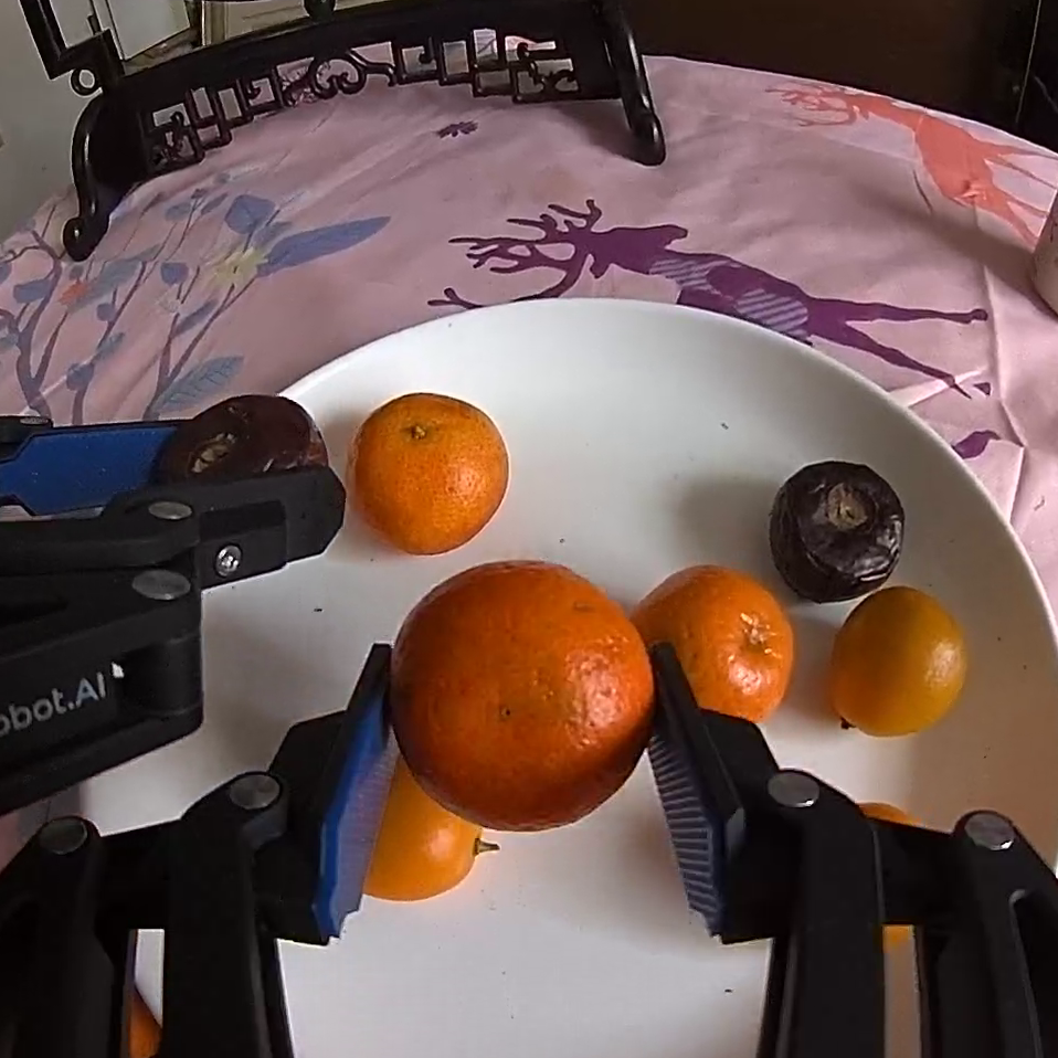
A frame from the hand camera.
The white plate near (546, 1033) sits 12.1 centimeters from the camera.
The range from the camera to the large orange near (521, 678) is 9.5 centimeters.
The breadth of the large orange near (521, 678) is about 4.0 centimeters.
